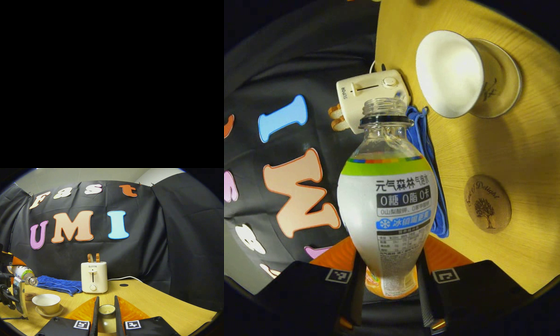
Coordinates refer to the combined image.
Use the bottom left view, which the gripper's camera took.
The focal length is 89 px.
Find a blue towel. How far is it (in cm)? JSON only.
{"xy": [57, 285], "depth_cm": 41.9}
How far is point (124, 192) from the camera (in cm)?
75.9
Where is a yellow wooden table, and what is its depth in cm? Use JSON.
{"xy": [152, 301], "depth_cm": 28.8}
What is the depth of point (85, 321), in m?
0.060
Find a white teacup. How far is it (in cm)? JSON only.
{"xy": [46, 302], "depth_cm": 19.4}
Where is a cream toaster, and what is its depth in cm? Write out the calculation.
Position in the image: (94, 277)
Edge pixels: (80, 274), (107, 273)
Size in the image = √((107 - 80)² + (274 - 273)²) = 27 px
Real size ≈ 13.1 cm
Depth = focal length × real size / size in the image = 89 × 13.1 / 27 = 43.2 cm
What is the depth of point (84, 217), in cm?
70.6
